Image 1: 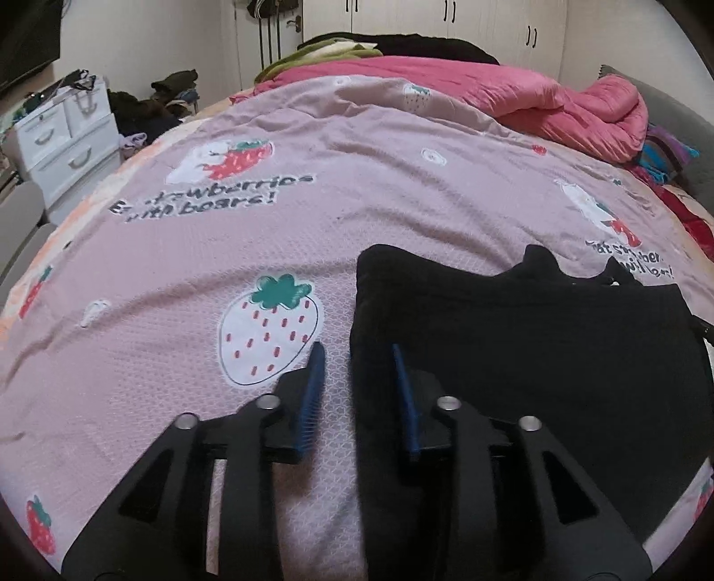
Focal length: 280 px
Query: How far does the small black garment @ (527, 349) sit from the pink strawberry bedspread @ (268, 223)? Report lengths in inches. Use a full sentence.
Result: The vector from the pink strawberry bedspread @ (268, 223) to the small black garment @ (527, 349) has a length of 8.1 in.
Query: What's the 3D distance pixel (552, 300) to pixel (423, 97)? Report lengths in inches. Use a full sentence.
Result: Measured point to point, pixel (552, 300) and pixel (423, 97) are 16.9 in apart.
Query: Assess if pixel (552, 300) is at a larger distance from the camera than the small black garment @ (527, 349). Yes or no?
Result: Yes
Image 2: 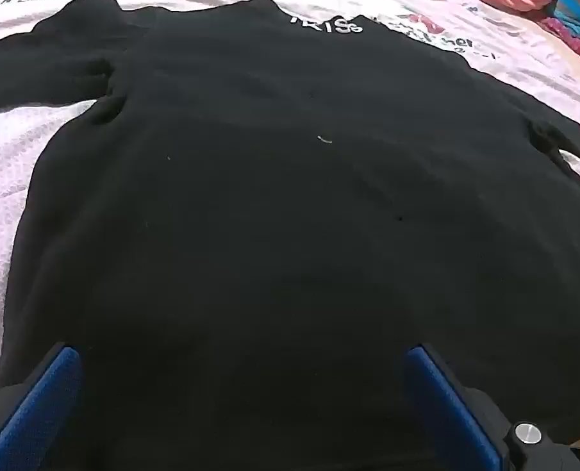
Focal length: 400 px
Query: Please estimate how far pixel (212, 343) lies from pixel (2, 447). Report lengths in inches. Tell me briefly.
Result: The Euclidean distance from pixel (212, 343) to pixel (2, 447) measures 3.7 in.
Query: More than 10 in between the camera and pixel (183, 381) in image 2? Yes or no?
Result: No
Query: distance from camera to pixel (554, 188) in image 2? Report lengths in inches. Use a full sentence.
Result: In camera coordinates, pixel (554, 188) in image 2 has a depth of 10.8 in.
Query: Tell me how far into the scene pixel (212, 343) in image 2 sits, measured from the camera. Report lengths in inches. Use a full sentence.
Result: The picture puts pixel (212, 343) in image 2 at a depth of 5.6 in.
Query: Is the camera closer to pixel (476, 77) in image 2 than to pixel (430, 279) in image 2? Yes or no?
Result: No
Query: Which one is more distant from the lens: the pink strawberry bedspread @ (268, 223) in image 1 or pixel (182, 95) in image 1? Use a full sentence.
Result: Of the pink strawberry bedspread @ (268, 223) in image 1 and pixel (182, 95) in image 1, the one farther from the camera is pixel (182, 95) in image 1.
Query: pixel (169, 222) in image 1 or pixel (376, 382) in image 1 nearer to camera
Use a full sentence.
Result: Of pixel (169, 222) in image 1 and pixel (376, 382) in image 1, the one in front from the camera's view is pixel (376, 382) in image 1.
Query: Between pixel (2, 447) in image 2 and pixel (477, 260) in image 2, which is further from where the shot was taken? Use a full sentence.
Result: Of pixel (477, 260) in image 2 and pixel (2, 447) in image 2, the more remote from the camera is pixel (477, 260) in image 2.
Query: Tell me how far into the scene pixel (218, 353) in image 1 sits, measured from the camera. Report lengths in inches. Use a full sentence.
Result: The estimated depth of pixel (218, 353) in image 1 from the camera is 5.3 in.
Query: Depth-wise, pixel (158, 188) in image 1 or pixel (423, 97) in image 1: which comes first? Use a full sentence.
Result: In the comparison between pixel (158, 188) in image 1 and pixel (423, 97) in image 1, the closer to the camera is pixel (158, 188) in image 1.
